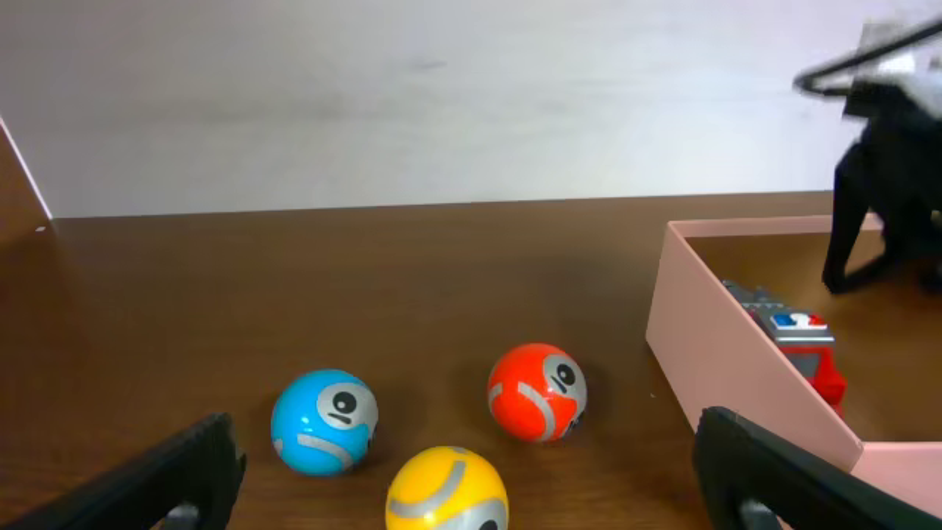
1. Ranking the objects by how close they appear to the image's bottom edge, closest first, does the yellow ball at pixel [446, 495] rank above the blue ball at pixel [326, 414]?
yes
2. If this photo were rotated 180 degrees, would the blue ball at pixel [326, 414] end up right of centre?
yes
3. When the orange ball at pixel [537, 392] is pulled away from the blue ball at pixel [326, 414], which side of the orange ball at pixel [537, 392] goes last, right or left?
left
